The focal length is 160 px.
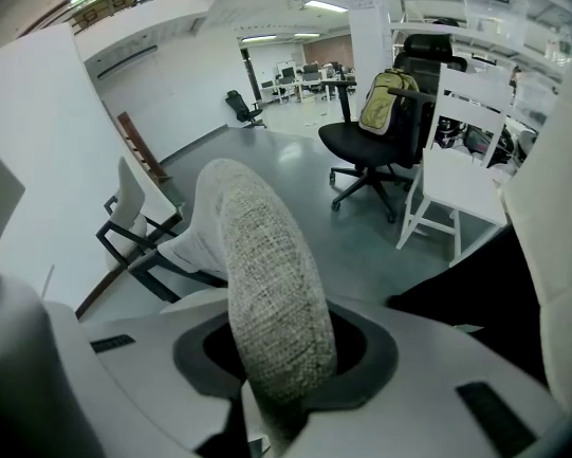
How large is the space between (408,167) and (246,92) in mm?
4443

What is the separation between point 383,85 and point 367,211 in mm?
780

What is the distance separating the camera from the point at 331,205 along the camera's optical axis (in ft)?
3.66

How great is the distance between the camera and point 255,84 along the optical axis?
4523 mm

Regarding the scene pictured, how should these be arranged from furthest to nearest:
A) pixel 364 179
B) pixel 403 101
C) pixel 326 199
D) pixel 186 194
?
1. pixel 186 194
2. pixel 326 199
3. pixel 364 179
4. pixel 403 101

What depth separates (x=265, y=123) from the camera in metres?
3.57

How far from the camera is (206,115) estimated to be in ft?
9.96

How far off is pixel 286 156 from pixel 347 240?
4.330 feet

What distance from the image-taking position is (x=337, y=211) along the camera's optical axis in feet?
3.50

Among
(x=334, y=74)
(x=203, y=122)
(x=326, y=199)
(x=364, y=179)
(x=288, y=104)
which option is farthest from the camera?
(x=288, y=104)

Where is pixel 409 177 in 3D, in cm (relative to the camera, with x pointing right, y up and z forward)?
(101.3, 40.8, 106.0)

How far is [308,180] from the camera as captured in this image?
4.488ft

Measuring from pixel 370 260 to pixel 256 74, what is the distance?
274.70 inches

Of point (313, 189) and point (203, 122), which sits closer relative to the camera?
point (313, 189)

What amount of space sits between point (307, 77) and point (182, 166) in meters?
4.50

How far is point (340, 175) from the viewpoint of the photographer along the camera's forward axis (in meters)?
1.31

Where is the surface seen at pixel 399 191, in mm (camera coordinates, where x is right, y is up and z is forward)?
(863, 270, 1038)

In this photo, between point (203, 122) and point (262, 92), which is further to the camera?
point (262, 92)

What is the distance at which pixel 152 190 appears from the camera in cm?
115.8

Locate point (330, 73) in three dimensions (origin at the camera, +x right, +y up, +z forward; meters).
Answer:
(1.334, 4.670, 3.442)

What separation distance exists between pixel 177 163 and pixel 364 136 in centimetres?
333.2

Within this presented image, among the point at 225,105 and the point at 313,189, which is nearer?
the point at 313,189

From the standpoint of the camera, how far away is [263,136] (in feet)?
7.89
